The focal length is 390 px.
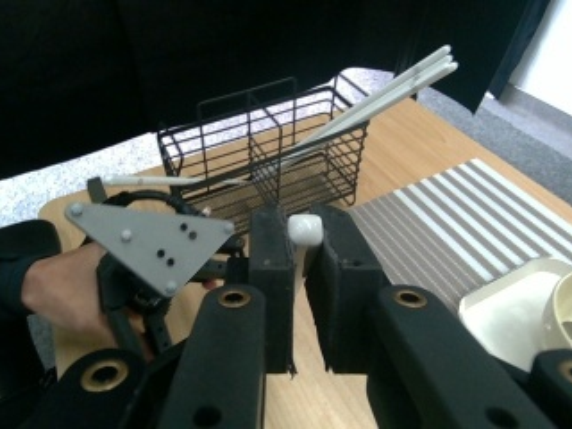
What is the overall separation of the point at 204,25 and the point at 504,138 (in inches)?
50.21

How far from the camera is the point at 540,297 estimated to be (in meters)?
0.402

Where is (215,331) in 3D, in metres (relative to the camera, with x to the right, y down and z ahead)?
(-0.011, 0.018, 0.060)

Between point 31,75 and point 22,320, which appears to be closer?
point 22,320

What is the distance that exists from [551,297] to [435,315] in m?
0.327

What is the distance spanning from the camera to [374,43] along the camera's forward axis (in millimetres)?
1569

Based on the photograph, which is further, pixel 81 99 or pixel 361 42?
pixel 361 42

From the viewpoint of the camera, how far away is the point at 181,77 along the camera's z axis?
126.9 centimetres

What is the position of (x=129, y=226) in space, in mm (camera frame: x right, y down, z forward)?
(-85, 6, 206)

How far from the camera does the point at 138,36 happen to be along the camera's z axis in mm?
1112

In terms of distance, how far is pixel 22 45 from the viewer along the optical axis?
961 millimetres

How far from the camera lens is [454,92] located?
1448 mm

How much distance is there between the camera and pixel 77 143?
1.230 meters

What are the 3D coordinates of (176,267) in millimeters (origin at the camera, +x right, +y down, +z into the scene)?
(-62, 29, 214)

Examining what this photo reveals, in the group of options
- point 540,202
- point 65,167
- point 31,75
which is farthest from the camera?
point 65,167

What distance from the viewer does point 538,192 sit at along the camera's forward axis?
0.515 m

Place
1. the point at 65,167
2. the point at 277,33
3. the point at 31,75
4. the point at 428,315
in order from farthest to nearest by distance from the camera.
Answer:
the point at 65,167, the point at 277,33, the point at 31,75, the point at 428,315

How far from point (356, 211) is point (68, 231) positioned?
353mm

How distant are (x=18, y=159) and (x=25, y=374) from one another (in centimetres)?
90.3

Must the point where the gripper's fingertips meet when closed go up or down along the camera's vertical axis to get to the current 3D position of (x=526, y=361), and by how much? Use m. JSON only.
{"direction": "down", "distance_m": 0.125}

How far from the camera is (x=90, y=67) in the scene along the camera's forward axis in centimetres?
109.4

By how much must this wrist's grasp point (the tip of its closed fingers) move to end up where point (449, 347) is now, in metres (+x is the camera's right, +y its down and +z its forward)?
(0.022, 0.013, -0.054)

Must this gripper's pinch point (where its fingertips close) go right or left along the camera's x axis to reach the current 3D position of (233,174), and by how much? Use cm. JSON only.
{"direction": "left", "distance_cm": 5.0}

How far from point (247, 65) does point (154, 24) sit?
36.3 cm

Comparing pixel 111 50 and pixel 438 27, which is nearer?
pixel 111 50

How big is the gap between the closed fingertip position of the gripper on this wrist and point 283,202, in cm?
37.8

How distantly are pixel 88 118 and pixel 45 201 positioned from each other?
393mm
